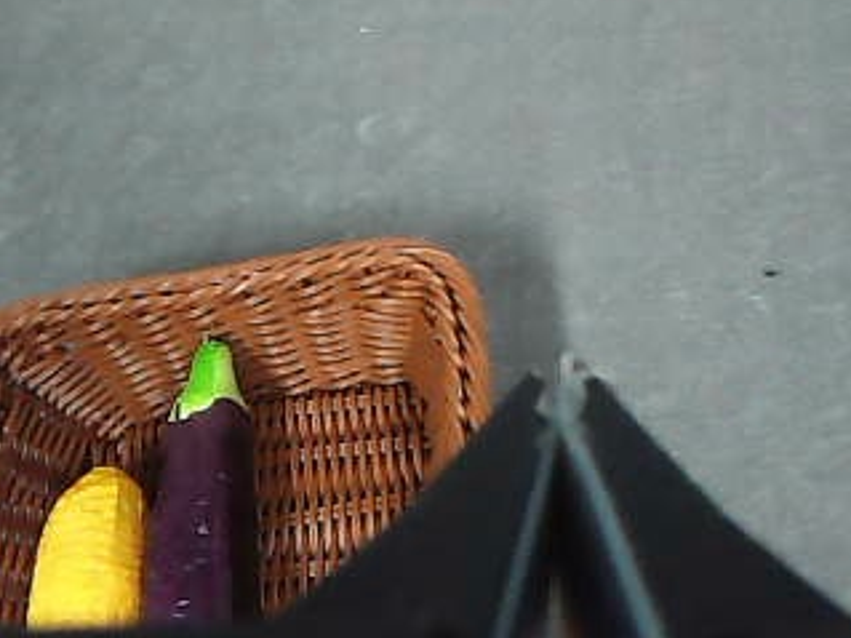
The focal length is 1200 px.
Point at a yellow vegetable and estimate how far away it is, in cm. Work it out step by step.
Position in the image: (89, 545)
Endpoints: (38, 546), (142, 551)
Size in the image = √((142 − 38)² + (551 − 546)²) = 104 px
Actual size ≈ 3.5 cm
Distance = focal length × actual size / size in the image = 1200 × 3.5 / 104 = 40.4 cm
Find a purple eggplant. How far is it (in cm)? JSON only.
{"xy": [201, 500], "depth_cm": 40.8}
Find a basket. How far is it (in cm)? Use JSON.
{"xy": [353, 335], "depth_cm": 44.9}
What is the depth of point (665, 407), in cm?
45.3
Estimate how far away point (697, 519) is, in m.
0.10
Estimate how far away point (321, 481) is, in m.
0.45
